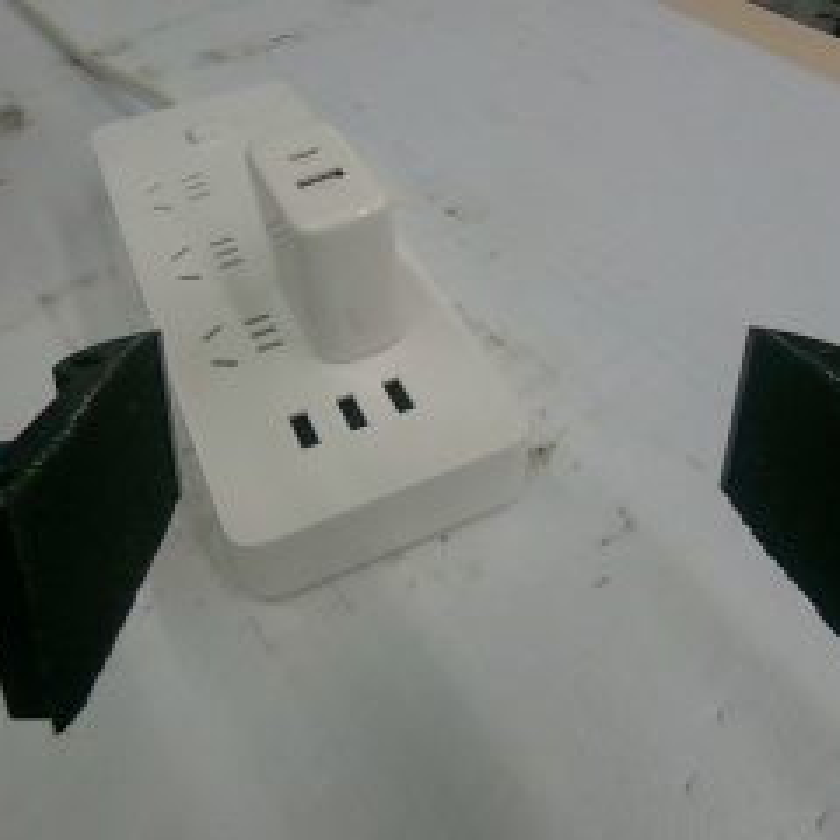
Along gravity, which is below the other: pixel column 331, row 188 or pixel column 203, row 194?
pixel column 203, row 194
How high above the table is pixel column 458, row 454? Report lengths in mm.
approximately 30 mm
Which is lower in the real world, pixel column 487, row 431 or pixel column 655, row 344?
pixel column 655, row 344
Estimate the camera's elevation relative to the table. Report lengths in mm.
approximately 192 mm
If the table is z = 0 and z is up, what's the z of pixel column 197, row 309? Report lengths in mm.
approximately 30 mm
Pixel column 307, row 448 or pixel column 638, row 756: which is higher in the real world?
pixel column 307, row 448
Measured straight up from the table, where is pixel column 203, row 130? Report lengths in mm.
approximately 31 mm
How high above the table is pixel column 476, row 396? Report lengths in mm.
approximately 30 mm
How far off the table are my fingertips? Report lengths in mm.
approximately 100 mm
